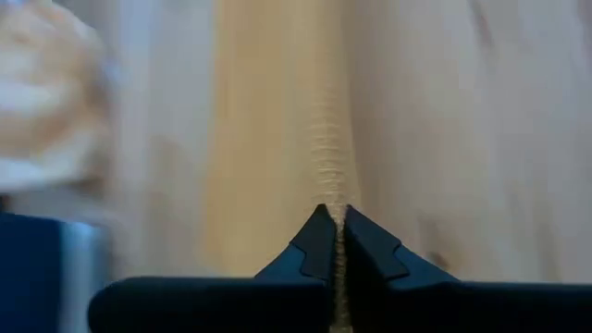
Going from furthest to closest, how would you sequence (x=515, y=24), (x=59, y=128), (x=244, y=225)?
(x=59, y=128) > (x=244, y=225) > (x=515, y=24)

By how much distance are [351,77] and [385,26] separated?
39 mm

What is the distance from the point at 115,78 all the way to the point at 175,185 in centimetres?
16.3

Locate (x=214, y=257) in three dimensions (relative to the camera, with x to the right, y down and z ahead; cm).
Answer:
(-6.6, 6.9, 23.5)

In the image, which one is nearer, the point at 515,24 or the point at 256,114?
the point at 515,24

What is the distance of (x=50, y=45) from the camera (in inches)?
11.28

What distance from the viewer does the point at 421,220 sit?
0.563 ft

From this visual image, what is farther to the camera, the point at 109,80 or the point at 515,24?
the point at 109,80

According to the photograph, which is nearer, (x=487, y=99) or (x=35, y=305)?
(x=487, y=99)

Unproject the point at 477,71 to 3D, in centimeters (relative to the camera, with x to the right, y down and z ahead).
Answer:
(10.2, -5.5, 16.8)

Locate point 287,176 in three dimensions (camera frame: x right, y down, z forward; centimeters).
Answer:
(-0.8, 0.5, 21.5)

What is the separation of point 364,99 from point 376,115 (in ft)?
0.044

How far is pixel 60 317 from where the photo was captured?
0.828ft

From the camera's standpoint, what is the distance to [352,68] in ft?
0.663

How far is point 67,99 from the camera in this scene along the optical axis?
293 mm

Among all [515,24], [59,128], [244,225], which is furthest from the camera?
[59,128]

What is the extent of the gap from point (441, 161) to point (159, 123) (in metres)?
0.246

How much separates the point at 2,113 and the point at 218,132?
188mm

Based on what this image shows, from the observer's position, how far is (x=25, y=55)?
0.287 m

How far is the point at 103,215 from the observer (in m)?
0.307

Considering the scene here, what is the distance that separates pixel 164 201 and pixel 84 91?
161 mm

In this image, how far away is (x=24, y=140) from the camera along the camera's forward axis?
10.47 inches

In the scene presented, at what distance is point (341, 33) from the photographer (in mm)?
209
